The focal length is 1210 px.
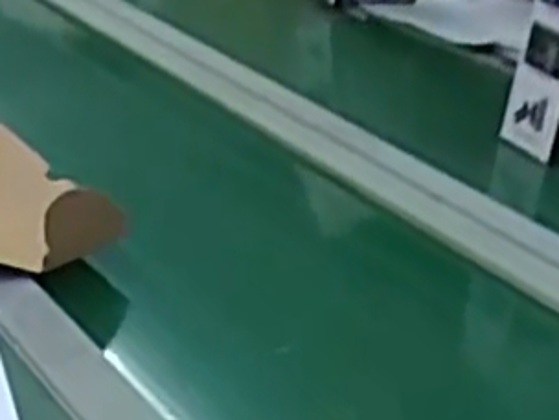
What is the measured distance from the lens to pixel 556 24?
1041 mm

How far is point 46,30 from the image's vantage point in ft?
5.056

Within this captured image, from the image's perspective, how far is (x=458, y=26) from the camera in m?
1.611

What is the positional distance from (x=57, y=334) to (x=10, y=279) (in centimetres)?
5.2

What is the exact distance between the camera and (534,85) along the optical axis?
1.042 metres

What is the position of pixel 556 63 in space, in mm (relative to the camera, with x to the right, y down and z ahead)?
(224, -119, 1021)

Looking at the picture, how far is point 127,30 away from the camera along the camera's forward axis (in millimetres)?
1328

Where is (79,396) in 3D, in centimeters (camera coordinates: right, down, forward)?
(-10.1, 9.5, 61.0)

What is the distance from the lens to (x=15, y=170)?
0.828 m

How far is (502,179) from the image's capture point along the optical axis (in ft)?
3.541

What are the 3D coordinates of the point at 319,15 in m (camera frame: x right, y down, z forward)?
(0.048, -0.242, 1.534)

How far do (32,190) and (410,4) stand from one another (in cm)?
85.9

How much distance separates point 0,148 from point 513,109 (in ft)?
1.483

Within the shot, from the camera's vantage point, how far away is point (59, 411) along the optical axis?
1.891 feet

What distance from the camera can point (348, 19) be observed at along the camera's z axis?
149.1cm
